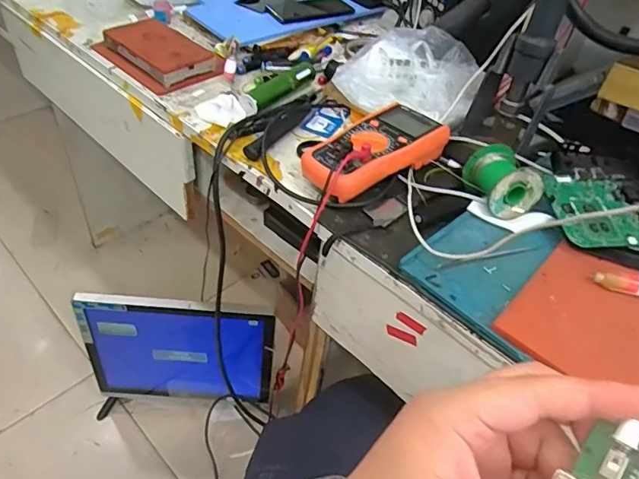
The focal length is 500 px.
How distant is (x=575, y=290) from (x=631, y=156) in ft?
0.914

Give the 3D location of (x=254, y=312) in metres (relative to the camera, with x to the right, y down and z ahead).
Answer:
(-0.120, 0.133, 0.908)

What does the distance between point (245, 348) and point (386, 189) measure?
31.66 inches

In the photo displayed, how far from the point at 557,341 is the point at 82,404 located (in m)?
1.130

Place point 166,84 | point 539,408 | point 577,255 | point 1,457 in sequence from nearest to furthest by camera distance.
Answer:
point 539,408 < point 577,255 < point 166,84 < point 1,457

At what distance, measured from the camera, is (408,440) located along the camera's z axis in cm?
22.2

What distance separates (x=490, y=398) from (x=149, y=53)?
70.6 centimetres

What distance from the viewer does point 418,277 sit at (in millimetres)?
502

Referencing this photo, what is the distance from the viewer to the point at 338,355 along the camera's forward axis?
781 millimetres

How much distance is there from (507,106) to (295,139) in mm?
270

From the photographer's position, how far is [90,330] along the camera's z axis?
38.50 inches

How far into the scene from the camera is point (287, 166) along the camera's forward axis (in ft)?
2.084

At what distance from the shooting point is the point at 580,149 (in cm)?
65.5

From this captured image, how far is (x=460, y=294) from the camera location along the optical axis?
1.625 ft

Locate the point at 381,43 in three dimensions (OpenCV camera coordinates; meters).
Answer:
(0.092, -0.294, 0.754)

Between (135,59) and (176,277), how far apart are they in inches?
44.57

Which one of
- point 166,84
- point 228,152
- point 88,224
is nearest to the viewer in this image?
point 228,152

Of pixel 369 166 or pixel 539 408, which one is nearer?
pixel 539 408

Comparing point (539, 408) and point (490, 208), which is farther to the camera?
point (490, 208)

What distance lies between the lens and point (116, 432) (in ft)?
3.882

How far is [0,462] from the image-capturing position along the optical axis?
1085mm

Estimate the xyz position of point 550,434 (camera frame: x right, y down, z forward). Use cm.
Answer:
(11.2, 9.5, 25.0)

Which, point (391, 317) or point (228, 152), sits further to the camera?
point (228, 152)
